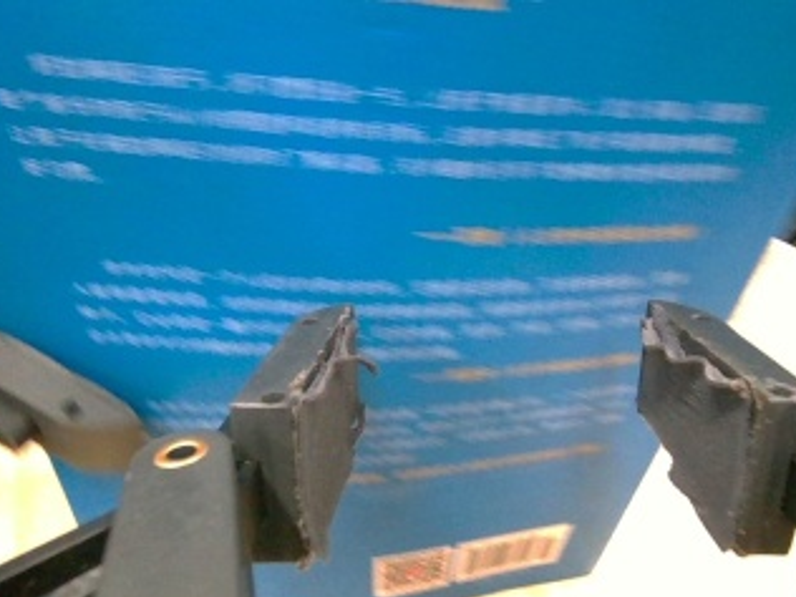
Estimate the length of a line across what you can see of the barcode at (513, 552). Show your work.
Actual span ≈ 4.1 cm
Edges: (454, 564), (565, 542)
Span in the image = √((565 - 454)² + (564 - 542)²) = 113 px
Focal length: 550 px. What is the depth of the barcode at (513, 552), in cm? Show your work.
Depth = focal length · actual span / span in the image = 550 · 4.1 / 113 = 20.0 cm
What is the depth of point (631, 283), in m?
0.130
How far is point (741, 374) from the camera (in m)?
0.074
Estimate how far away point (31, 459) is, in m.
0.241
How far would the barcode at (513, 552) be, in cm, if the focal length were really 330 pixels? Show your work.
Depth = focal length · actual span / span in the image = 330 · 4.1 / 113 = 12.0 cm
